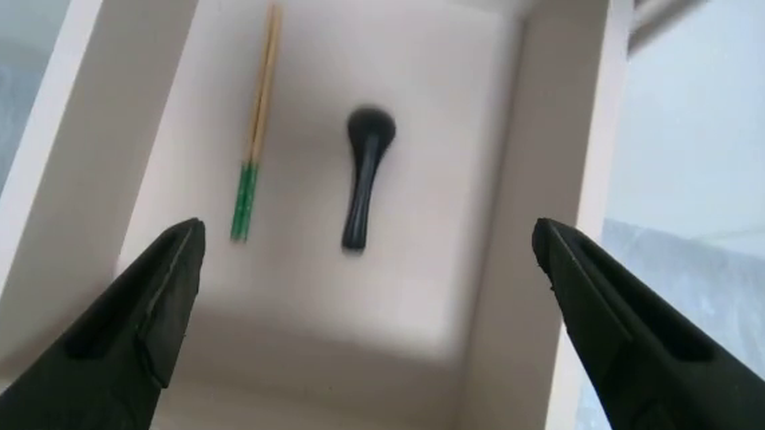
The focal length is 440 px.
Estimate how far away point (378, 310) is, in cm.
40.8
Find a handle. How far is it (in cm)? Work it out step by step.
Pixel: (355, 235)
Endpoints: (352, 250), (371, 135)
Apparent size = sqrt((371 - 352)^2 + (250 - 135)^2) = 117 px
True size ≈ 11.3 cm
Distance = focal length * true size / apparent size = 440 * 11.3 / 117 = 42.5 cm
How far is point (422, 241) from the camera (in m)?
0.422
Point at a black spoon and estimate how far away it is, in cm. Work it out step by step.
Pixel: (370, 121)
Endpoints: (365, 247), (372, 108)
Apparent size = sqrt((372 - 365)^2 + (247 - 108)^2) = 139 px
True size ≈ 13.7 cm
Distance = focal length * true size / apparent size = 440 * 13.7 / 139 = 43.4 cm
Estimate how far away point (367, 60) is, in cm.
42.1
